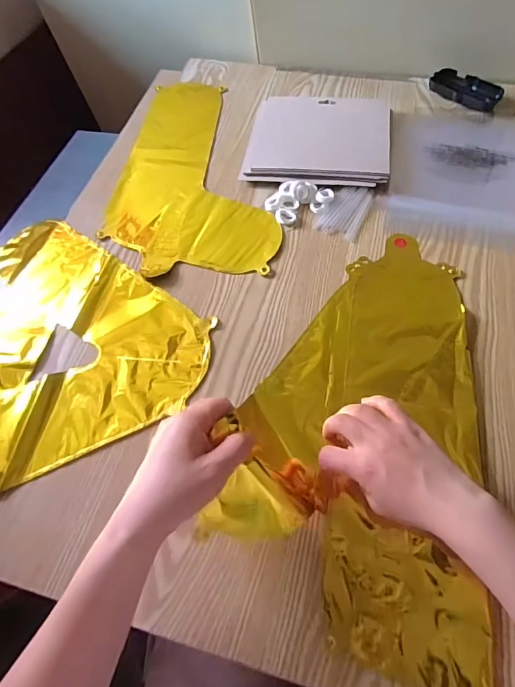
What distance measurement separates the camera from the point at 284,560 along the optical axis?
393 millimetres

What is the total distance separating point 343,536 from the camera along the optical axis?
391 millimetres

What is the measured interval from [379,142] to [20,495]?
605 millimetres

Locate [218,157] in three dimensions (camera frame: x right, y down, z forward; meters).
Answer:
(-0.060, -0.289, 0.637)

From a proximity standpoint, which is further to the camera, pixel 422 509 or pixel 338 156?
pixel 338 156

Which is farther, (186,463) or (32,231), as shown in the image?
(32,231)

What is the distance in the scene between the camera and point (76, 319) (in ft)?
1.758

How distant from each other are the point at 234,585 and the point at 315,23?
30.86 inches

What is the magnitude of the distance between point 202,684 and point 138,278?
422 mm

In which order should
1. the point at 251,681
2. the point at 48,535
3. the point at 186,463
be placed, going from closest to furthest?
the point at 186,463 → the point at 48,535 → the point at 251,681

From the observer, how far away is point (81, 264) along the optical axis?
569 millimetres

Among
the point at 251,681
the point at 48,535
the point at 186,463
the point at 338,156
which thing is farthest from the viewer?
the point at 338,156

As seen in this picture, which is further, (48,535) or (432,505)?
(48,535)

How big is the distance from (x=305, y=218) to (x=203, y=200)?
0.150 metres

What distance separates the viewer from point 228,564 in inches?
15.72

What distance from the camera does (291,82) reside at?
704 millimetres

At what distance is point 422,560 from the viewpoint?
0.376 metres

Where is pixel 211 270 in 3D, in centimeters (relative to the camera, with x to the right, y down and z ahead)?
(-5.7, -9.5, 53.9)

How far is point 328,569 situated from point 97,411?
0.887ft

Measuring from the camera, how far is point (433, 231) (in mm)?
526

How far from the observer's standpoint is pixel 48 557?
1.395ft

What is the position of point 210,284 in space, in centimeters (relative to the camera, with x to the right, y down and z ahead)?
(-5.7, -7.6, 53.3)

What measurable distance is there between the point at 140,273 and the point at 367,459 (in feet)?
1.155
